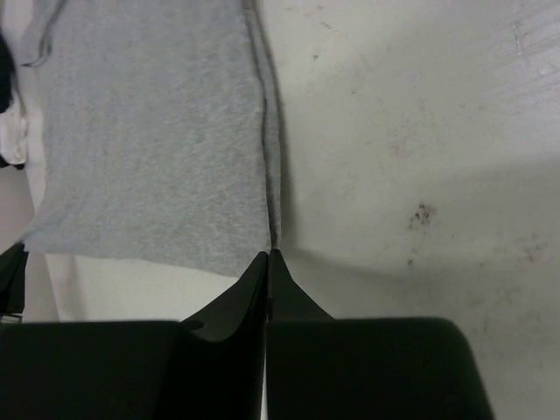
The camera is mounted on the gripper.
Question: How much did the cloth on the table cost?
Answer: Can't tell from the photo.

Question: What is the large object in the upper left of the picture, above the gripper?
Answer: It is a piece of folded fabric.

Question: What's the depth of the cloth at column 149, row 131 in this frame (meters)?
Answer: ~0.236 m

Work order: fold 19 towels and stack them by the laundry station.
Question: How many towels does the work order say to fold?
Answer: 19 towels

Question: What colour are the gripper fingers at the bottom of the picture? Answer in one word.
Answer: Black

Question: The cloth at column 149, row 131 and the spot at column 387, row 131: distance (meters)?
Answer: ~0.174 m

